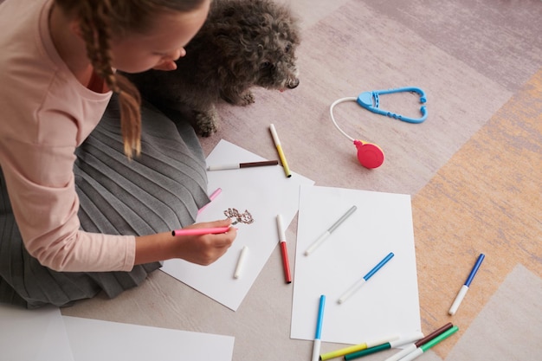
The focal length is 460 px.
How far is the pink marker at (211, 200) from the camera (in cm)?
109.1
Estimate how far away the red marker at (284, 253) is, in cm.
102.2
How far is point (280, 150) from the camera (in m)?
1.175
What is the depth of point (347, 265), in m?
1.019
